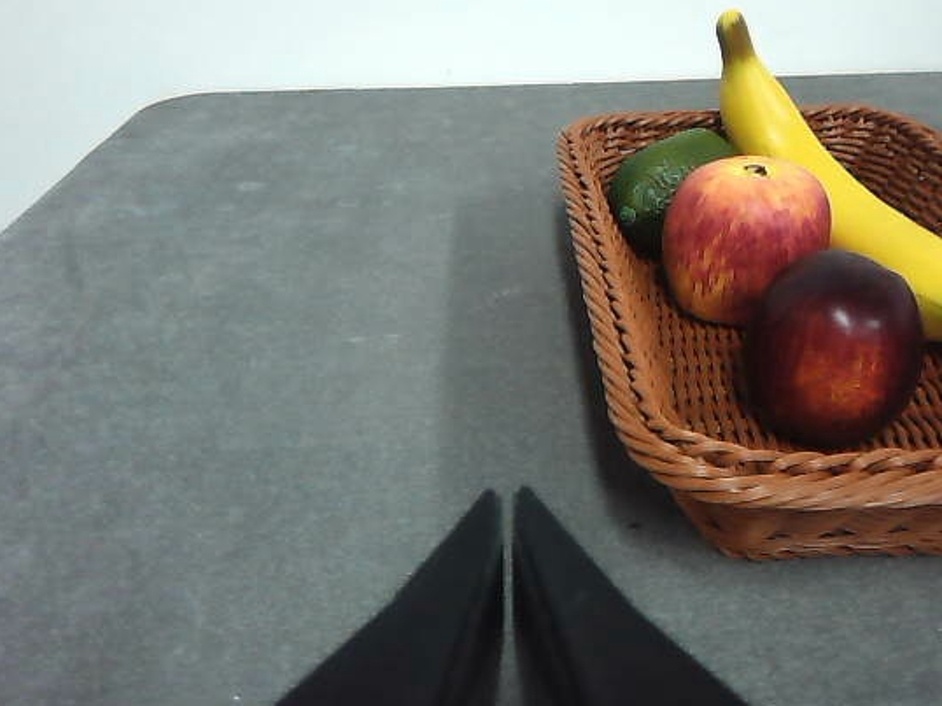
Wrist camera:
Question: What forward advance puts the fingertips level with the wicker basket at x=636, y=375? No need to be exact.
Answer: About 12 cm along the axis.

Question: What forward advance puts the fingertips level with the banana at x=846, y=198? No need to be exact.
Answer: About 26 cm along the axis.

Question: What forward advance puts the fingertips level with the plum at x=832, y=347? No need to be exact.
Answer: About 14 cm along the axis.

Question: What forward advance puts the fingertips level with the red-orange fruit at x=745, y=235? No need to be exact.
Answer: About 21 cm along the axis.

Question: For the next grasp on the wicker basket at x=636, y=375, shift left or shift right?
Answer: That's right.

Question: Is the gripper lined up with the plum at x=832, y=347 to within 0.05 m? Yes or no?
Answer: No

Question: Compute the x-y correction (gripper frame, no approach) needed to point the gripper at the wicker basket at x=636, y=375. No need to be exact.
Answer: Move 4 cm to the right and 3 cm down.

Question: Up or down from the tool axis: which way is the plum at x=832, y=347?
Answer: In the gripper frame, pointing straight at the plum at x=832, y=347 requires the gripper to move down.

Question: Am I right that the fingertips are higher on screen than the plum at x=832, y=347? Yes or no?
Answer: No.

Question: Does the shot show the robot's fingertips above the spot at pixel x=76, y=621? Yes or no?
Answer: Yes.

